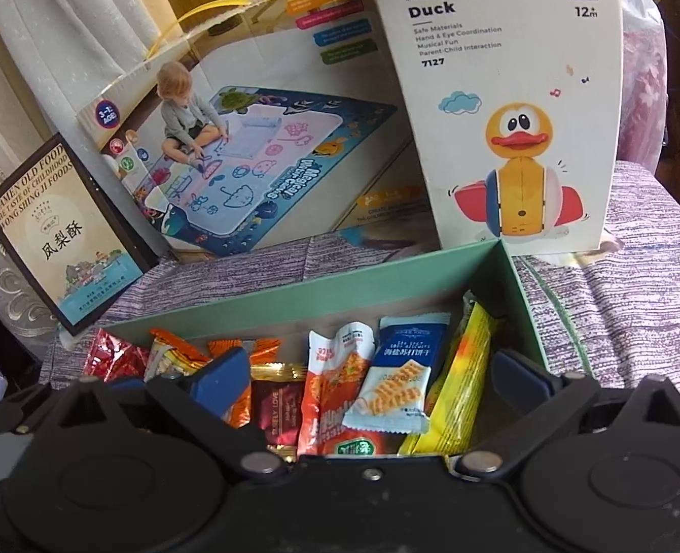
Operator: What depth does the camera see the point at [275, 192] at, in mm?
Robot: 349
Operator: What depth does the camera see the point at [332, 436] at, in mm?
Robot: 227
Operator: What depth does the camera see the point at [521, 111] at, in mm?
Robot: 189
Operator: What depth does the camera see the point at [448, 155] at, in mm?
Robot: 228
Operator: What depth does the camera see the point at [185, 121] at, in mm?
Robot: 296
